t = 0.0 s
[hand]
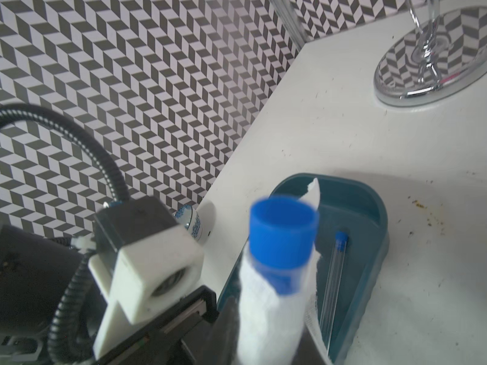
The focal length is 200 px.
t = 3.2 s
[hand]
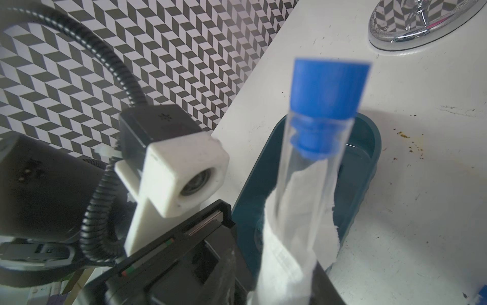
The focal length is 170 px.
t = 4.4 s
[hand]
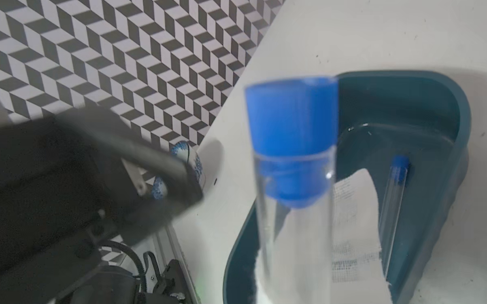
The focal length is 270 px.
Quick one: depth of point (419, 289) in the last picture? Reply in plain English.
It's about 18.5 cm away.
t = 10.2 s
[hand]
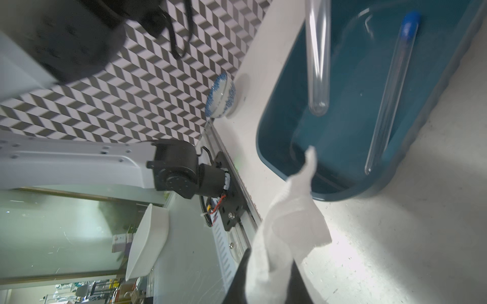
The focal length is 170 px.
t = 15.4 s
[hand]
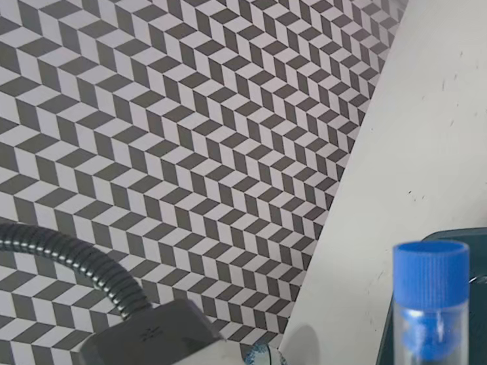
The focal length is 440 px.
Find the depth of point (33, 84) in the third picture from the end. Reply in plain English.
The depth is 50.6 cm.
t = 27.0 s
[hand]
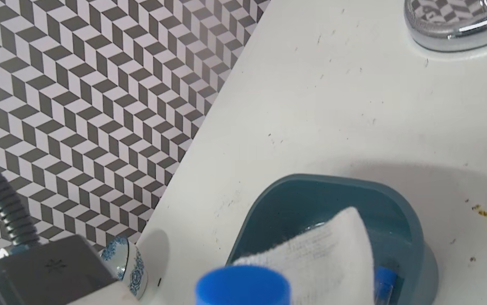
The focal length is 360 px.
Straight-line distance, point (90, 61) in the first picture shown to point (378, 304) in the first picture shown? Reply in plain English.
Somewhere around 63.6 cm.
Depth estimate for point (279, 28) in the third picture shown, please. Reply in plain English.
Looks like 54.3 cm.
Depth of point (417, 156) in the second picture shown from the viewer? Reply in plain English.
Estimated at 21.1 cm.
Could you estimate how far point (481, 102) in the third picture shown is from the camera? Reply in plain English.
Maybe 21.1 cm.
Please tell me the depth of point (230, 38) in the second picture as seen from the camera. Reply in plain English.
Approximately 53.0 cm.
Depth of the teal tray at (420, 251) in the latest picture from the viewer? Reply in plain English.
Estimated at 22.0 cm.
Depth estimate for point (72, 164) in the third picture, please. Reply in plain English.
I'd say 14.3 cm.
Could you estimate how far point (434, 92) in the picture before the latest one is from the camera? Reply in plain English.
It's about 51.6 cm away.
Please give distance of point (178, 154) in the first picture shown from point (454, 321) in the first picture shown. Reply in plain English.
Around 58.8 cm, point to point.
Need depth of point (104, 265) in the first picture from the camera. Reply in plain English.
It's about 9.3 cm away.
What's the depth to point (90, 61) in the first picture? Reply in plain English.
Its depth is about 44.6 cm.
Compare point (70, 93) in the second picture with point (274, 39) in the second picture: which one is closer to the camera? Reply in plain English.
Point (70, 93) in the second picture.
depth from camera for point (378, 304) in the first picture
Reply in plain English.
I'd estimate 21.1 cm.
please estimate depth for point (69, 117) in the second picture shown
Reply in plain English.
41.7 cm, roughly.
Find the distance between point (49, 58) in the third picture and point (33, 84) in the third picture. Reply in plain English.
Looks like 4.7 cm.
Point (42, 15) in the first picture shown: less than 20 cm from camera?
no
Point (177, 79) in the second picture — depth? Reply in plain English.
It's 50.0 cm away.
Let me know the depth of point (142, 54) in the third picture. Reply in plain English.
About 54.9 cm from the camera.
